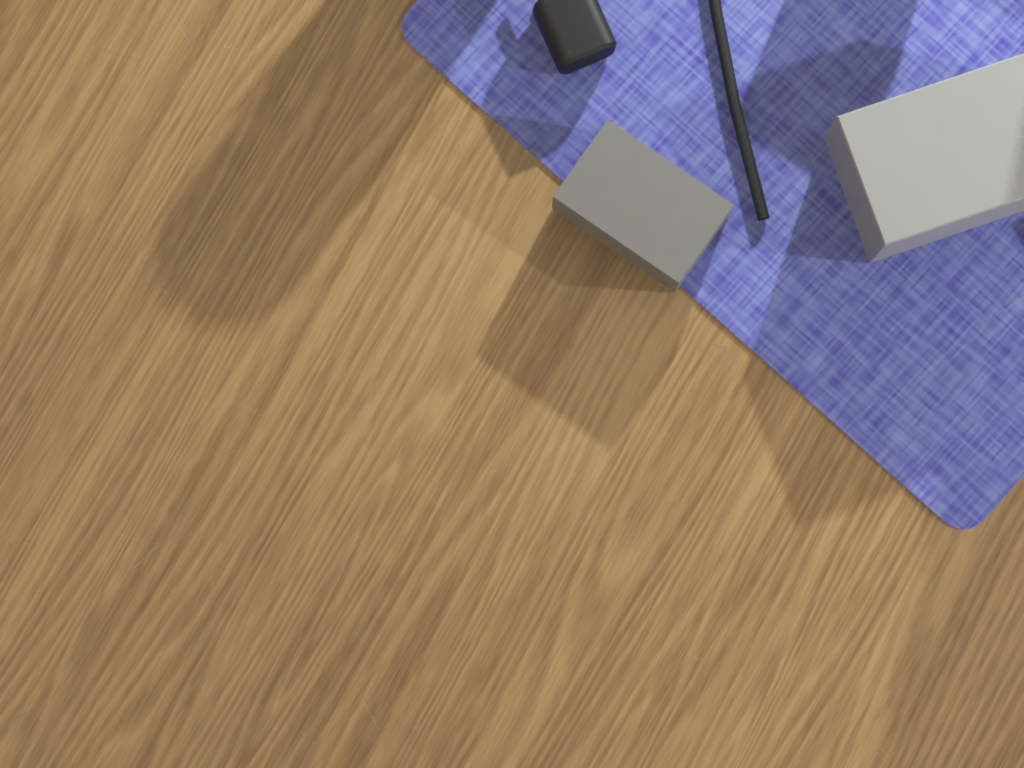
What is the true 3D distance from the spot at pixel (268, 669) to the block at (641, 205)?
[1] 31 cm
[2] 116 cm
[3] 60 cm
1

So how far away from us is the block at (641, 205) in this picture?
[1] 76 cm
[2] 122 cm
2

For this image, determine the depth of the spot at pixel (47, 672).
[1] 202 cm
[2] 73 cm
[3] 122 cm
3

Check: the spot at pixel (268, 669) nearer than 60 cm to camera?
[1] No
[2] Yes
1

